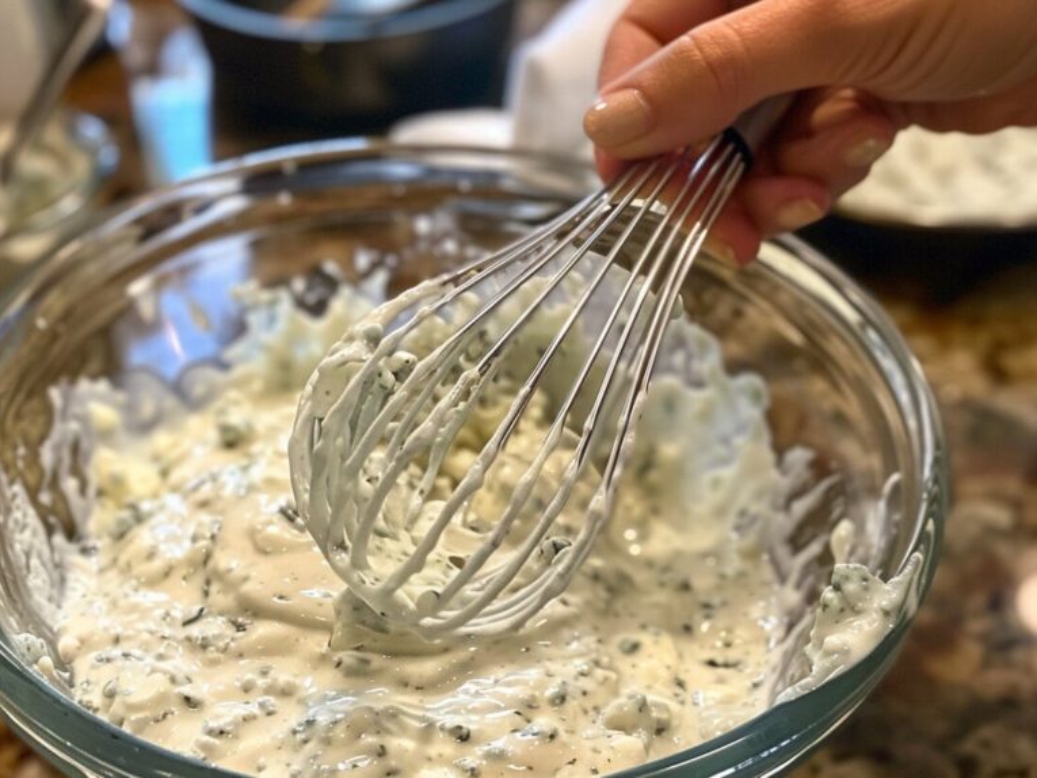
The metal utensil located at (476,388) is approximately 7.7 centimetres in width.
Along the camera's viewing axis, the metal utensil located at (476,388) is 50.5 centimetres out.
